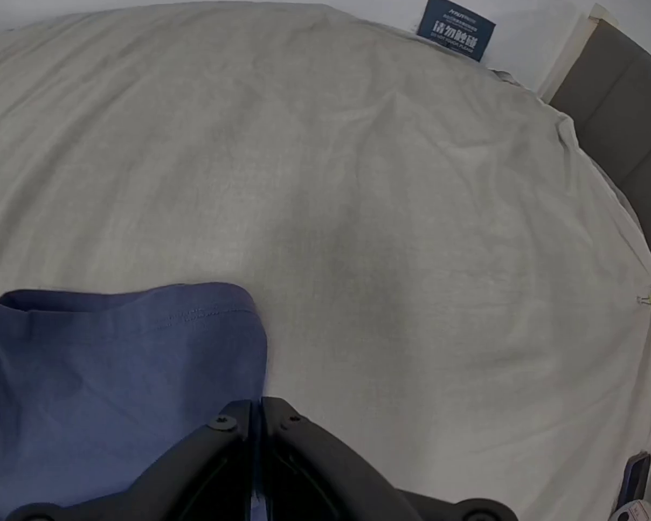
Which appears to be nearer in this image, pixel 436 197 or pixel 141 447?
pixel 141 447

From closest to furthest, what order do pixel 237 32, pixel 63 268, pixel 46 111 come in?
pixel 63 268
pixel 46 111
pixel 237 32

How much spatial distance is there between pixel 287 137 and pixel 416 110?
173mm

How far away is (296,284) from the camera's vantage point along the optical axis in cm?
18.2

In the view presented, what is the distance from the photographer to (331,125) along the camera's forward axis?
267 millimetres

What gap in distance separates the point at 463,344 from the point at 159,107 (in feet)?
1.044

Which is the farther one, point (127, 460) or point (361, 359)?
point (361, 359)

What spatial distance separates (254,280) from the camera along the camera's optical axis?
0.176 m

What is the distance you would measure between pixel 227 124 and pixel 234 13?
1.233 feet

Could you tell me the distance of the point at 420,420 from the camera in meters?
0.160

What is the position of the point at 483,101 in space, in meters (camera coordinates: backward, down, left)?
(-0.410, -0.246, -0.260)

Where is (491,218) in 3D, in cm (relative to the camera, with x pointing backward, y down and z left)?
(-25.7, -3.8, -15.3)

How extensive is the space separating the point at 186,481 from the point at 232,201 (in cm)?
17.6

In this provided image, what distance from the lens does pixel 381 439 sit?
0.494 ft

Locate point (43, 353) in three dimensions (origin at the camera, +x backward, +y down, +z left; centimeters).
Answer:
(-11.3, 5.2, 15.2)

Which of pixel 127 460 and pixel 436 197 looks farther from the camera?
pixel 436 197

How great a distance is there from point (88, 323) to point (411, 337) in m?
0.191

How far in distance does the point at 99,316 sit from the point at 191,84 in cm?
25.1

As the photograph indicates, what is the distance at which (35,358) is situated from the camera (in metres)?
0.110

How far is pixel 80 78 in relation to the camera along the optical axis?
241 mm

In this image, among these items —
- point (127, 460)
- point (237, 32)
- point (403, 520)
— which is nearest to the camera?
point (403, 520)

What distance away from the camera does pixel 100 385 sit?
121mm

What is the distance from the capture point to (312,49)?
1.184 ft
